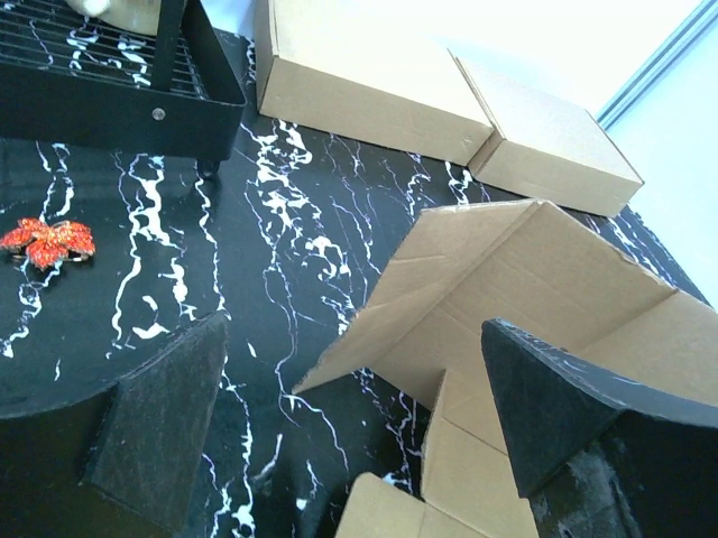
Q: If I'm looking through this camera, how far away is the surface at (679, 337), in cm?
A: It's 18cm away.
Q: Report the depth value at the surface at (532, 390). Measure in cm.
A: Its depth is about 10cm.
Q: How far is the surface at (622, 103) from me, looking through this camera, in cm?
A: I'd say 78cm.
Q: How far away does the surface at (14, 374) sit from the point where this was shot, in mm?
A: Roughly 218mm from the viewpoint.
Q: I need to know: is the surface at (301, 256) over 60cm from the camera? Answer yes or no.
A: no
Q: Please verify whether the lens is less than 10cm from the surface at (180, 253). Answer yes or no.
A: no
